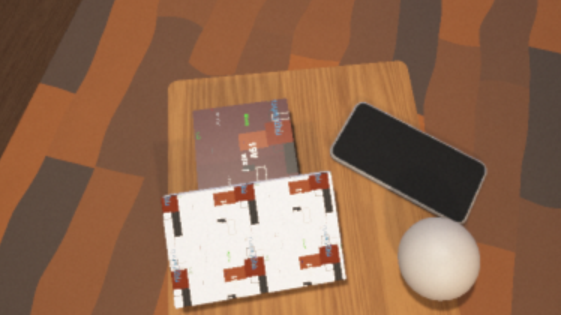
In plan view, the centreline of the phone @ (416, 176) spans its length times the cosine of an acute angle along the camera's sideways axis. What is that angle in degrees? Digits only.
31
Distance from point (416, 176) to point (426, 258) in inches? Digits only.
3.9
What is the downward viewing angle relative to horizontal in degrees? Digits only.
72
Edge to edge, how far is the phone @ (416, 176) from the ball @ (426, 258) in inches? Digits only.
0.6
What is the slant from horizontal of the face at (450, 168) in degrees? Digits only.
0
